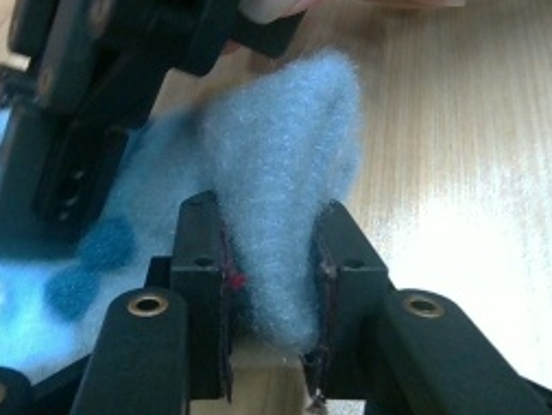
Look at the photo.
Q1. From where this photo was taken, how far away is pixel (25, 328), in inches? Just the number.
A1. 3.7

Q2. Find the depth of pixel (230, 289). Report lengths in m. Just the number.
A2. 0.083

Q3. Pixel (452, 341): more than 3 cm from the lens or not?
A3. yes

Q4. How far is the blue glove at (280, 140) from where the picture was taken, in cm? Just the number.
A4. 9.1

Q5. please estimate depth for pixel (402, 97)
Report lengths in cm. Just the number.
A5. 15.5

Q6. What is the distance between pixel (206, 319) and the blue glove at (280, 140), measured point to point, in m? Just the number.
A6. 0.037

